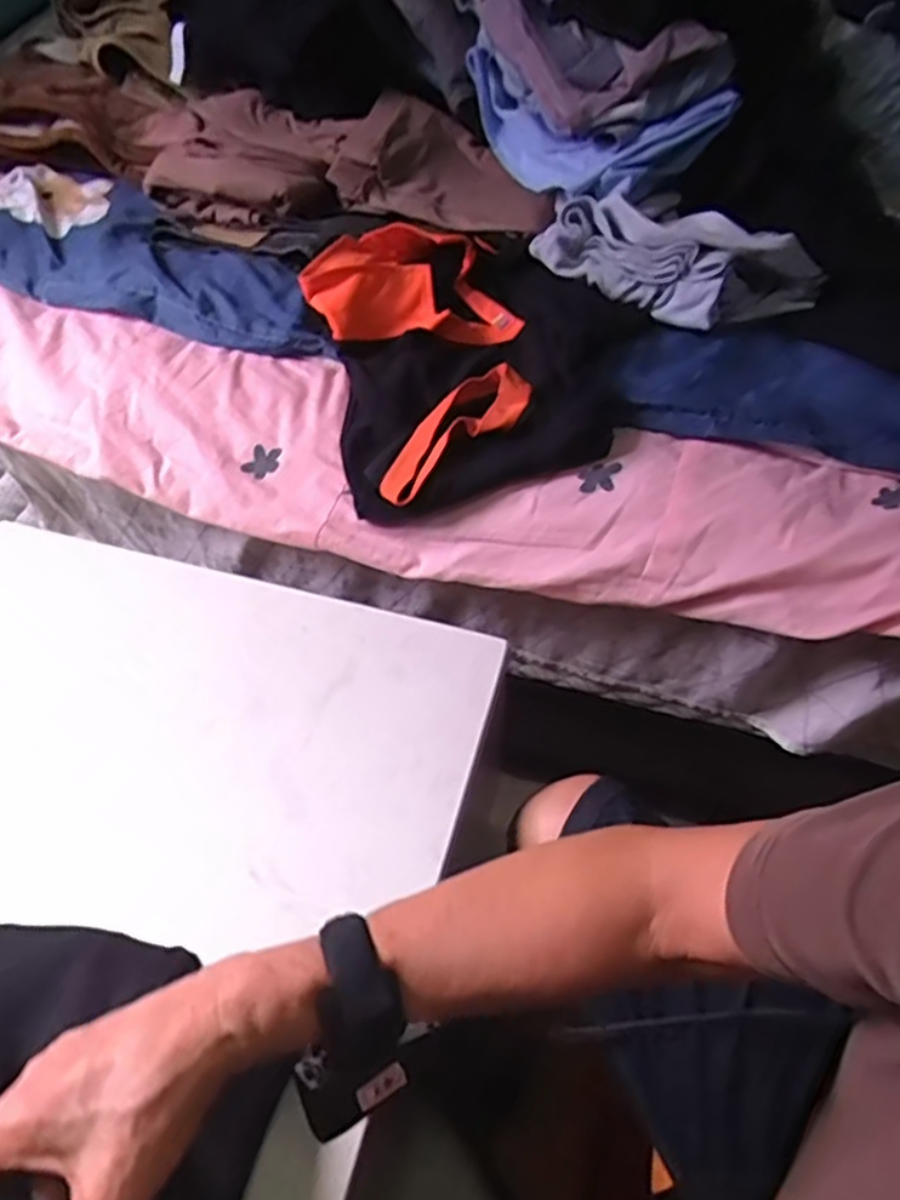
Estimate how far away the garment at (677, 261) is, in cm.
71.0
